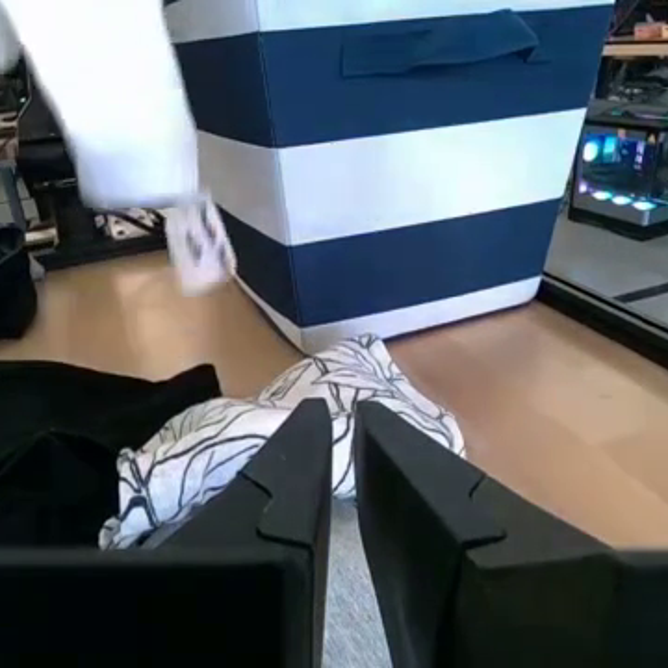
Compute the x-y correction (gripper frame, no approach) needed to point the gripper at the navy-and-white striped bin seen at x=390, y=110.
Move the gripper 5.7 cm to the right and 5.5 cm up.
What is the depth gap between the gripper fingertips and the navy-and-white striped bin, along the approach direction only?
31.8 cm or so.
